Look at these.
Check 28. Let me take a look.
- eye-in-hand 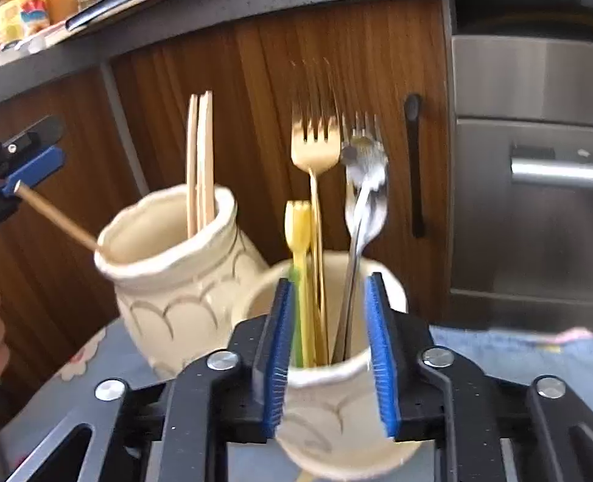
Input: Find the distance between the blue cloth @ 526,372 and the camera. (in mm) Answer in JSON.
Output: {"result_mm": 218}
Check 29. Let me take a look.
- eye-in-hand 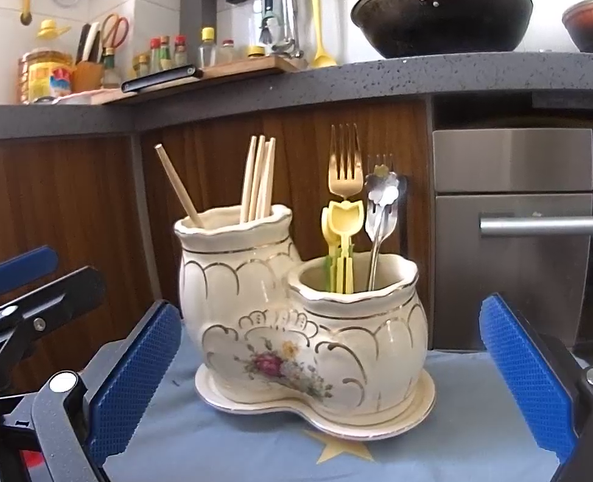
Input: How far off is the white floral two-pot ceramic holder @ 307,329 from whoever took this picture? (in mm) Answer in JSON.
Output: {"result_mm": 214}
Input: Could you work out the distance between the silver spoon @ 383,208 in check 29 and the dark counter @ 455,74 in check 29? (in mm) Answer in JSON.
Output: {"result_mm": 202}
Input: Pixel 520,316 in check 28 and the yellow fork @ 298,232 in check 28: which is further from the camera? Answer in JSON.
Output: {"result": "pixel 520,316 in check 28"}
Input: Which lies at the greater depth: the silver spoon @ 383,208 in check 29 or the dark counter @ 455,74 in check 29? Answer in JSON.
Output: {"result": "dark counter"}
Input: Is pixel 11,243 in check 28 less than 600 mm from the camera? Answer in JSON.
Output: {"result": true}
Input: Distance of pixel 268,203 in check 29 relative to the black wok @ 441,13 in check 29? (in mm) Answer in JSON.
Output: {"result_mm": 448}
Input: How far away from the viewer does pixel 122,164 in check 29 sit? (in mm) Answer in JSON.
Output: {"result_mm": 570}
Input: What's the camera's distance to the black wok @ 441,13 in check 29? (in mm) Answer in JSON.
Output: {"result_mm": 475}
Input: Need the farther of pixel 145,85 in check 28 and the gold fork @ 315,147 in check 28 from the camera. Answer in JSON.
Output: {"result": "pixel 145,85 in check 28"}
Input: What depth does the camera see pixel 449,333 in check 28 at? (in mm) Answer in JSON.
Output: {"result_mm": 271}
